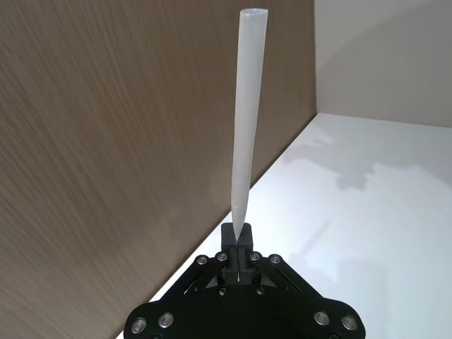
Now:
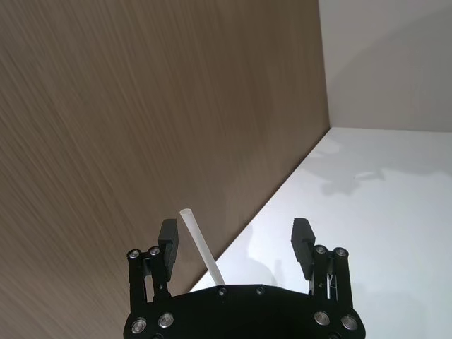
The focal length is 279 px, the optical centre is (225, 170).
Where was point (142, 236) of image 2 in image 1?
[123, 227]
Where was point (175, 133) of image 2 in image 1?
[159, 122]
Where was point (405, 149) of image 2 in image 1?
[388, 141]
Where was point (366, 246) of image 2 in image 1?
[343, 238]
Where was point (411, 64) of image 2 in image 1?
[401, 56]
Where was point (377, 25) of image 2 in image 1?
[371, 13]
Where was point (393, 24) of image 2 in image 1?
[387, 13]
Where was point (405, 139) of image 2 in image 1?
[388, 131]
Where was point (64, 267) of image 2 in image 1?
[43, 260]
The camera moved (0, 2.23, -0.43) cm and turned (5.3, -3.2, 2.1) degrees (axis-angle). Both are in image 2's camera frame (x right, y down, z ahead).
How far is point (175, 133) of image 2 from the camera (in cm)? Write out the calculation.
In image 1: (159, 122)
Lens distortion: small
With the camera's turn undone = (159, 122) rotated by (-5.3, 3.2, -2.1) degrees = (175, 151)
Parallax in y = 151 − 133 = 18 px
Pixels from centre = 151 − 170 = -19 px
Depth = (focal length × move down − pixels from centre × move ahead) ÷ parallax = (279 × 2.23 − (-19) × (-0.43)) ÷ 18 = (622.17 − 8.17) ÷ 18 = 614 ÷ 18 = 34.1 cm
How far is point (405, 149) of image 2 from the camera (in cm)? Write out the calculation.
In image 1: (388, 141)
Lens distortion: small
With the camera's turn undone = (388, 141) rotated by (-5.3, 3.2, -2.1) degrees = (408, 160)
Parallax in y = 160 − 149 = 11 px
Pixels from centre = 160 − 170 = -10 px
Depth = (focal length × move down − pixels from centre × move ahead) ÷ parallax = (279 × 2.23 − (-10) × (-0.43)) ÷ 11 = (622.17 − 4.3) ÷ 11 = 617.87 ÷ 11 = 56.2 cm
